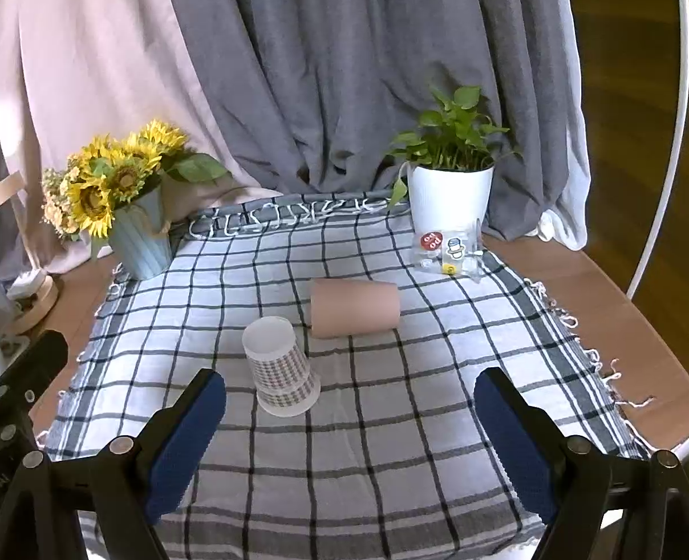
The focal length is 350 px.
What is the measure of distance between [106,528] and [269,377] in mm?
284

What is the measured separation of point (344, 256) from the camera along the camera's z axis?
0.586 meters

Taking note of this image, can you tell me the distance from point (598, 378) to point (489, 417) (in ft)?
1.186

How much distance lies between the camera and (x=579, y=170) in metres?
0.508

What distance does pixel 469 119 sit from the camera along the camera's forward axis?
41.7cm

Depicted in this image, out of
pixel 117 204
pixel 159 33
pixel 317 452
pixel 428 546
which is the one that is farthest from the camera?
pixel 159 33

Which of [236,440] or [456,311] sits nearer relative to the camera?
[236,440]

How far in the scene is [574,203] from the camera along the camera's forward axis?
532 mm

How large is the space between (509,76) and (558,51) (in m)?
0.103

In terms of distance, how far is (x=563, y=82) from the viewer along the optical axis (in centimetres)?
41.9

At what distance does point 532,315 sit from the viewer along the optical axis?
43.2cm

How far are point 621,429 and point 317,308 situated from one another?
1.253 feet

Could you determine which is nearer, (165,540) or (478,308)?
(165,540)

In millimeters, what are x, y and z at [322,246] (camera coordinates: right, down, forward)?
(-39, -59, 617)

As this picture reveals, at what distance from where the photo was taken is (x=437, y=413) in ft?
1.099

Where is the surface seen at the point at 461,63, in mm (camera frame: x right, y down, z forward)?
(191, -355, 473)

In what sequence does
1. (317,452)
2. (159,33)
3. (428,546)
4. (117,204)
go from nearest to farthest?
1. (428,546)
2. (317,452)
3. (117,204)
4. (159,33)

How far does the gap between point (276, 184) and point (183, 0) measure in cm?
45.0

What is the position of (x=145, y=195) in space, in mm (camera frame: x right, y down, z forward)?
(-328, -137, 498)

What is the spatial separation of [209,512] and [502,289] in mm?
470

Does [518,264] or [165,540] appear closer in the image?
[165,540]

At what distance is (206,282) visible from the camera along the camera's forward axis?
556mm

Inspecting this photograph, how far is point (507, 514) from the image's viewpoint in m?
0.235
